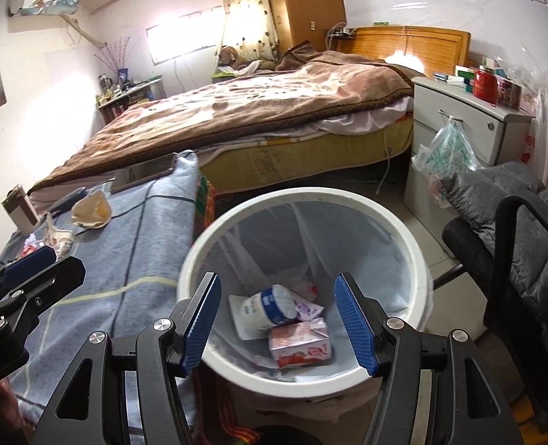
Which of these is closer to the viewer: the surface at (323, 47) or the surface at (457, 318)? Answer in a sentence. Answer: Of the surface at (323, 47) and the surface at (457, 318), the lower depth value goes to the surface at (457, 318).
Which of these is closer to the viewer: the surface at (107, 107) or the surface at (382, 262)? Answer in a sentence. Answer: Of the surface at (107, 107) and the surface at (382, 262), the lower depth value goes to the surface at (382, 262).
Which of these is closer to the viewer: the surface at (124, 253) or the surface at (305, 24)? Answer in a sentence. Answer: Of the surface at (124, 253) and the surface at (305, 24), the lower depth value goes to the surface at (124, 253).
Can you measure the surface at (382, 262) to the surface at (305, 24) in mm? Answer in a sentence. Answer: The distance from the surface at (382, 262) to the surface at (305, 24) is 2192 millimetres.
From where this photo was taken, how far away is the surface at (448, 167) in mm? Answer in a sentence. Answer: The distance between the lens and the surface at (448, 167) is 551 millimetres.
